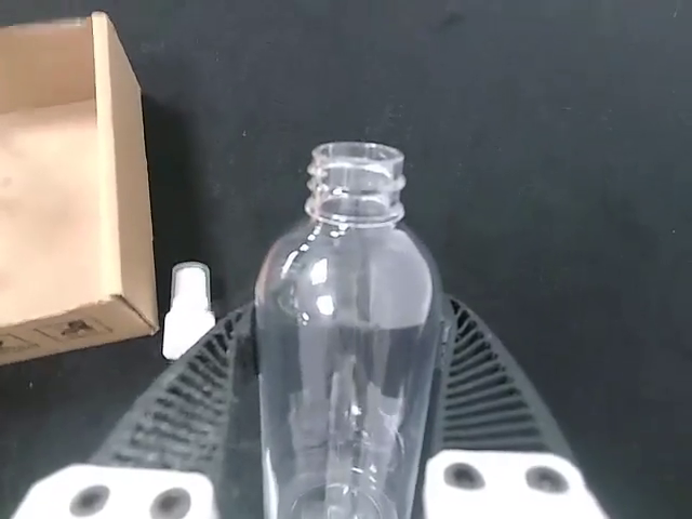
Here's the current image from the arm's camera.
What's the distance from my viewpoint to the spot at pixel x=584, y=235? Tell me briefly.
26.0 cm.
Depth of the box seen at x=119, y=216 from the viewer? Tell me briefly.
Estimated at 21.0 cm.
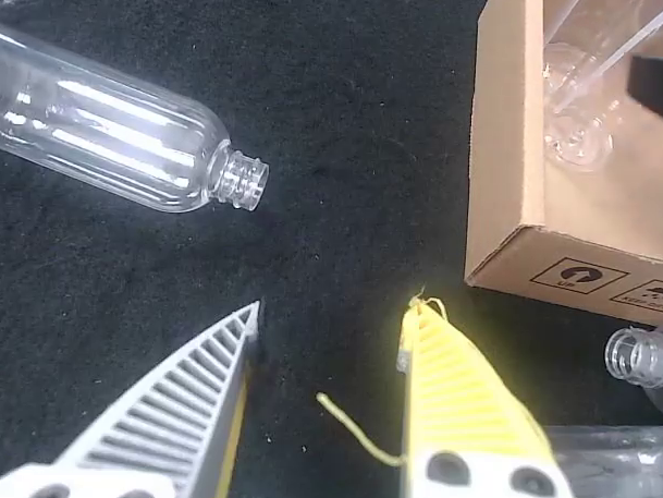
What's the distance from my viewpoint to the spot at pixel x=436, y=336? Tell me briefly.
11.6 cm.
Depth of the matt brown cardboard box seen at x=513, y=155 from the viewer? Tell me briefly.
Estimated at 18.0 cm.
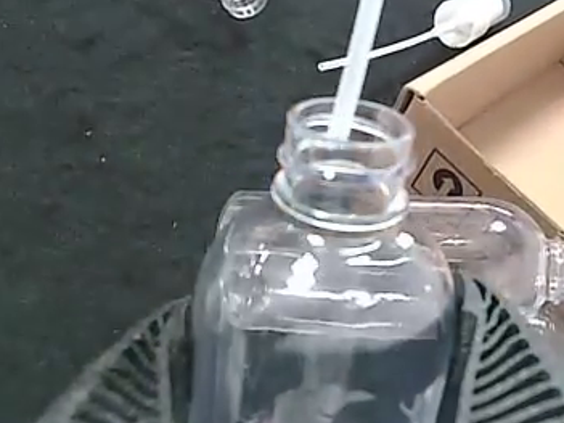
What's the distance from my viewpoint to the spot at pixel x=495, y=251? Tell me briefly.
19.9 cm.
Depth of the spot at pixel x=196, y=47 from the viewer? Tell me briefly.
Estimated at 29.0 cm.
